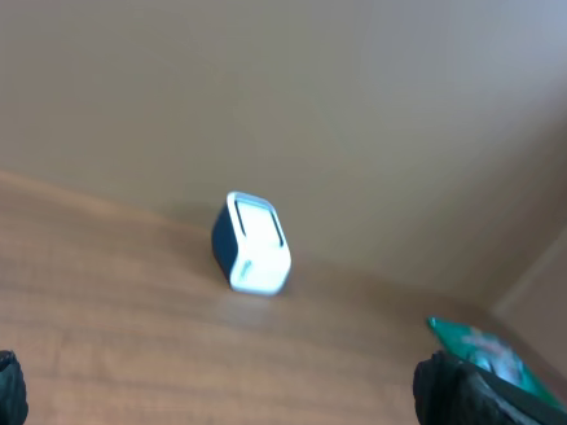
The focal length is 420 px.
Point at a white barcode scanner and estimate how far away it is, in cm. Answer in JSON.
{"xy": [250, 249], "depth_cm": 55.1}
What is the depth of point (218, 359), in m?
0.43
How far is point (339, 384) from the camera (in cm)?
48.8
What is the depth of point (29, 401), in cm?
30.5
